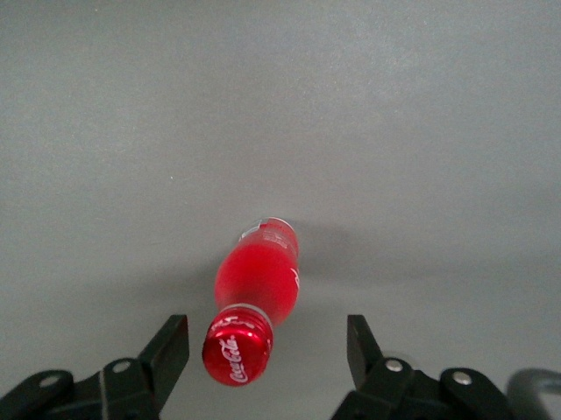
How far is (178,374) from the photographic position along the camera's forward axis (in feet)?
0.44

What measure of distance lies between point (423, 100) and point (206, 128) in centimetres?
19.3

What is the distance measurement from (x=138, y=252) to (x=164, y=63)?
17.3 cm

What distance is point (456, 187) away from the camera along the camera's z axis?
0.30 meters

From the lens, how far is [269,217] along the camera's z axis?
0.31 m

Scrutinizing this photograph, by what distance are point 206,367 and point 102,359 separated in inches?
10.67

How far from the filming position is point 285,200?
0.31 metres

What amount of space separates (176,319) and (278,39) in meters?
0.25

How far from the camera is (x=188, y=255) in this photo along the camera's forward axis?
0.32 metres

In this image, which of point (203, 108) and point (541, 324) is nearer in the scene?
point (203, 108)

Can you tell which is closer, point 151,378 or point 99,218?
point 151,378

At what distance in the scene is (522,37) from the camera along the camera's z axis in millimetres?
286

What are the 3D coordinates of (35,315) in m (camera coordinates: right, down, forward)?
(-0.242, 0.102, 0.325)

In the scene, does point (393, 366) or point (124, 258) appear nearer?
point (393, 366)

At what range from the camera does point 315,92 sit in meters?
0.29

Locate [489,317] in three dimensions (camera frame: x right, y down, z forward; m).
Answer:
(0.196, 0.102, 0.320)

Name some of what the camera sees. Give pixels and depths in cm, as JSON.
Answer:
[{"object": "bottle", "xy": [255, 288], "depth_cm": 16.2}]

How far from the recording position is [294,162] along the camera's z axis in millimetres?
303
